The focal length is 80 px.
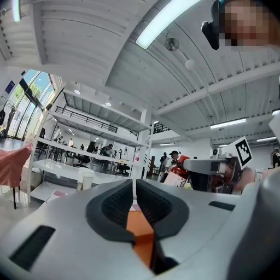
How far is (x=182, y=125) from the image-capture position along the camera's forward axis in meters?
3.495

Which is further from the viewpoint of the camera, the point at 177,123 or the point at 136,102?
the point at 177,123

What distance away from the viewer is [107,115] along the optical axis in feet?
5.218

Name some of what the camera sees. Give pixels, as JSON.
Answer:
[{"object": "box", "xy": [138, 232]}]

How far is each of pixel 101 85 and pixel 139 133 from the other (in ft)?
5.449

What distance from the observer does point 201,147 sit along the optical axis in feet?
13.428

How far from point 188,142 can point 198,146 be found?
685 mm

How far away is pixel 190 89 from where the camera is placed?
5.666 ft

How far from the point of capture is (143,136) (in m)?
2.274

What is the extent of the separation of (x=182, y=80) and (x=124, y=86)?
4.761 ft

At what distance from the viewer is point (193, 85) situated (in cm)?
157.9

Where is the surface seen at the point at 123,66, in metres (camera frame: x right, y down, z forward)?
(-0.336, -1.605, 1.432)

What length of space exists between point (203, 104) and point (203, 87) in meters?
0.609

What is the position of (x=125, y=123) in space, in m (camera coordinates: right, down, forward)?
(-0.332, -0.387, 1.861)

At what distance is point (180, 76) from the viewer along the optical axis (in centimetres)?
145.1

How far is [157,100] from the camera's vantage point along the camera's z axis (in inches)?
92.62

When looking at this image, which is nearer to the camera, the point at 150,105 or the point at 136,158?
the point at 136,158

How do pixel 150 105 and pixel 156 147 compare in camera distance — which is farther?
pixel 156 147
